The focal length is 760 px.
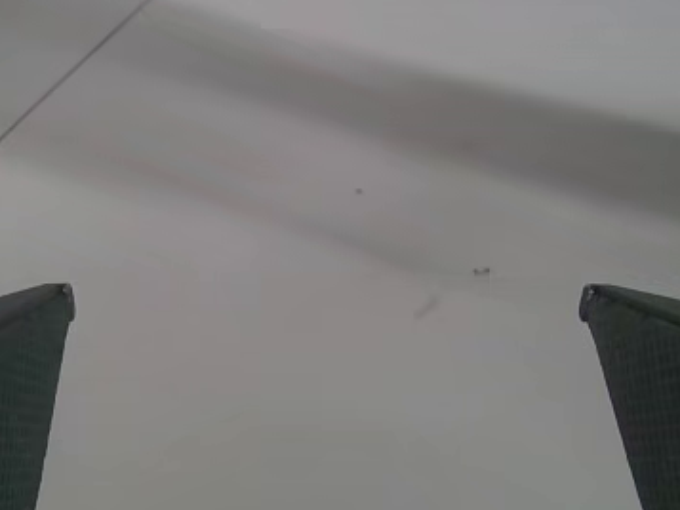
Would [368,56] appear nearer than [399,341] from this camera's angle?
No

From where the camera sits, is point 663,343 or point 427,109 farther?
point 427,109

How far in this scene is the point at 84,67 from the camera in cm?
35.9

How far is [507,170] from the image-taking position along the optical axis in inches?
12.97

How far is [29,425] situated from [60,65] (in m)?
0.318

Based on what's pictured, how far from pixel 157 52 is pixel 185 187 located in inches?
3.98

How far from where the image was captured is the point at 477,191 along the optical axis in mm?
319

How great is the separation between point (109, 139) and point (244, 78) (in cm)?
7.5

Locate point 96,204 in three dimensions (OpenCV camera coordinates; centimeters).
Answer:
(-9.9, -2.1, 29.8)

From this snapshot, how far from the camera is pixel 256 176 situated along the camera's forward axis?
0.316m

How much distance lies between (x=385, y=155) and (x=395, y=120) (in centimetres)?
2.5

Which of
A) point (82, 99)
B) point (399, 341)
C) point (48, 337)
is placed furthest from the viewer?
point (82, 99)

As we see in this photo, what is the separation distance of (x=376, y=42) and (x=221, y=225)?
148 millimetres

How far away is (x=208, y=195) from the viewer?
0.306 metres

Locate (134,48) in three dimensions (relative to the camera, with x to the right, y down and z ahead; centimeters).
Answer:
(-10.4, -10.5, 37.2)

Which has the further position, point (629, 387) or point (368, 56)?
point (368, 56)

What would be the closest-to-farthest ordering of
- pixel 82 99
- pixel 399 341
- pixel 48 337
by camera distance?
1. pixel 48 337
2. pixel 399 341
3. pixel 82 99

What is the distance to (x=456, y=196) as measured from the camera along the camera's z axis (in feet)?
1.034

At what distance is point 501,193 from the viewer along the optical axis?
0.319 metres

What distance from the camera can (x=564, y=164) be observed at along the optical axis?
334 mm

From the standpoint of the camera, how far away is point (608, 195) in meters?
0.323

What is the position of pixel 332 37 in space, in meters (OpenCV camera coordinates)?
(-0.004, -0.112, 0.387)

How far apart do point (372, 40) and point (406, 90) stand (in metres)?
0.043
